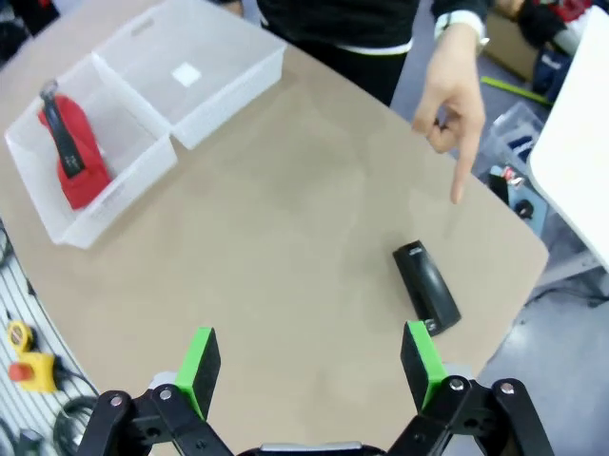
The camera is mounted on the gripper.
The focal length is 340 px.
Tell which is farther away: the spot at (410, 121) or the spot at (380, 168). the spot at (410, 121)
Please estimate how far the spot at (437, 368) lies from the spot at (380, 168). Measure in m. about 0.407 m
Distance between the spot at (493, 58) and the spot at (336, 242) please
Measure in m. about 2.066 m
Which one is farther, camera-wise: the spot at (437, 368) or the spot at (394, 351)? the spot at (394, 351)
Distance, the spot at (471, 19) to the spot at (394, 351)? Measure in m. about 0.408 m
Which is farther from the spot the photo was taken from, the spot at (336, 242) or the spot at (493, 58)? the spot at (493, 58)
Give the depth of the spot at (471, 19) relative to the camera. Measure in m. about 0.306 m
